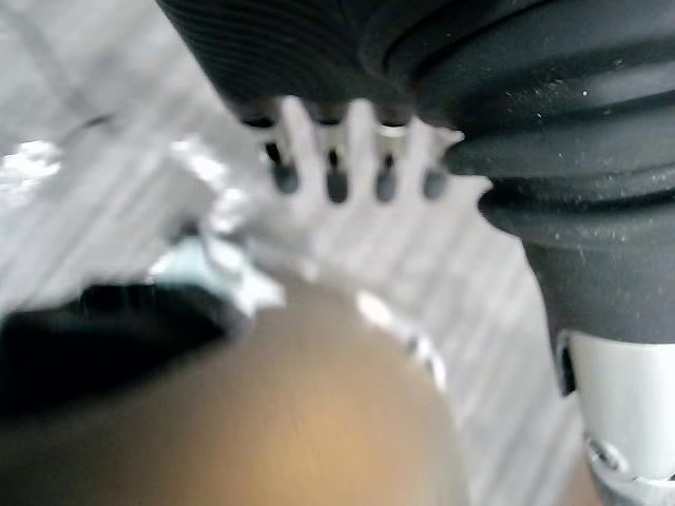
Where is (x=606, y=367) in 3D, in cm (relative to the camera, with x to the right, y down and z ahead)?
(6.3, 2.5, 7.9)

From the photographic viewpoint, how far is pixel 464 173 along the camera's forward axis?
0.071 meters

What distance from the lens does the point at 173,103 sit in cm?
54.3

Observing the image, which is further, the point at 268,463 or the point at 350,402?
the point at 350,402

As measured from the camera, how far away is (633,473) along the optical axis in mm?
88

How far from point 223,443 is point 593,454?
0.124 metres

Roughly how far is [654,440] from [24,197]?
76.2cm

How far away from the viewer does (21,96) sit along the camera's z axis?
0.510 metres

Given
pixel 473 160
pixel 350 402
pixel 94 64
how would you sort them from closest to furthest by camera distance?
pixel 473 160, pixel 350 402, pixel 94 64

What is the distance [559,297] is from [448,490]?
12.4 centimetres

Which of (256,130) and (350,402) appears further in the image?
(350,402)

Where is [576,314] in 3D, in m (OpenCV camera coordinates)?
(0.055, 0.012, 0.077)

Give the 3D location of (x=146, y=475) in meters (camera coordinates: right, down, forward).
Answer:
(-0.069, 0.072, 0.110)

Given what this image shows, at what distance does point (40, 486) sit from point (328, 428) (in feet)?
0.322

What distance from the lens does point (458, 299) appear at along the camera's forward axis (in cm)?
64.5

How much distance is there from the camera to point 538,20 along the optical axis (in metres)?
0.047

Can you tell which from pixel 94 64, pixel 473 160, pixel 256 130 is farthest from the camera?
pixel 94 64

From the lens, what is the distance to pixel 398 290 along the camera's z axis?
0.621 m

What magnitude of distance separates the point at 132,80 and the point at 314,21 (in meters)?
0.640

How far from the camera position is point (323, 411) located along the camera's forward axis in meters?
0.141

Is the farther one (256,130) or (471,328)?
(471,328)

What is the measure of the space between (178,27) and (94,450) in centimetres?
13.9

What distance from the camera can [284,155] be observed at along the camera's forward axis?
131mm
